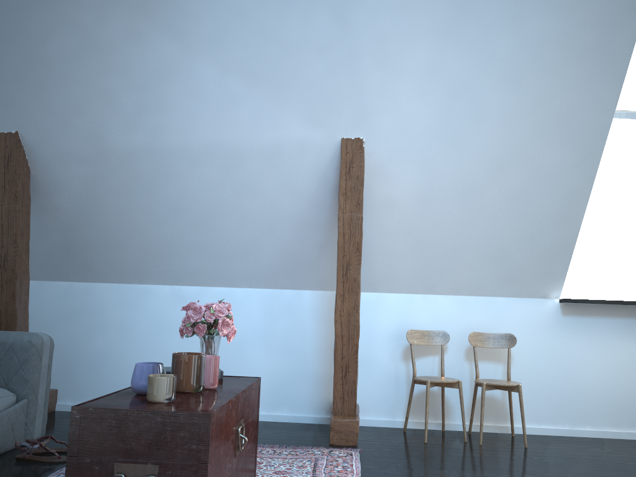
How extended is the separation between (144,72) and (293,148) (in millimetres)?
992

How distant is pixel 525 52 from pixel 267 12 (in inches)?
57.2

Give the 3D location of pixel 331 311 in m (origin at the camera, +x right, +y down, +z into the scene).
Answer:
(0.10, 0.54, 4.06)

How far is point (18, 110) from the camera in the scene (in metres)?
3.46

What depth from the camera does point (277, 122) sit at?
11.1 feet

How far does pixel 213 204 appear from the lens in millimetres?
3736

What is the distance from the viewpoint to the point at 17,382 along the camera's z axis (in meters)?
3.08

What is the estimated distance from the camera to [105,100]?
3.38 meters

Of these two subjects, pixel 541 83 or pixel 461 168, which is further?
pixel 461 168

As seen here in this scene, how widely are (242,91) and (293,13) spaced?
21.4 inches

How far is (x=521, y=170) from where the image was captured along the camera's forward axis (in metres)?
3.45

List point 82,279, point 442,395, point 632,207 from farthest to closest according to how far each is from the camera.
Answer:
point 632,207 → point 82,279 → point 442,395

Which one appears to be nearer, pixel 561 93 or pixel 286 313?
pixel 561 93

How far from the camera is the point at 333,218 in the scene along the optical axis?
3736 millimetres

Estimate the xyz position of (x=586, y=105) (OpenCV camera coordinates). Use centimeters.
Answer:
(156, -77, 320)

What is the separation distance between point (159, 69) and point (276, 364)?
2.17 meters

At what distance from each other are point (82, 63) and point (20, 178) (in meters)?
0.90

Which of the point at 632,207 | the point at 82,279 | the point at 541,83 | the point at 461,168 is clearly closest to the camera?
the point at 541,83

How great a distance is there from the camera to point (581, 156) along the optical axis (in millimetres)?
3375

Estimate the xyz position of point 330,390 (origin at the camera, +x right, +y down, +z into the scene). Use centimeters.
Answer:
(9, 110, 398)

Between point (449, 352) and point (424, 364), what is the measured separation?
20cm

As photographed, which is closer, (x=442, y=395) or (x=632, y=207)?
(x=442, y=395)

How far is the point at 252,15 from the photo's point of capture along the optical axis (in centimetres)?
306
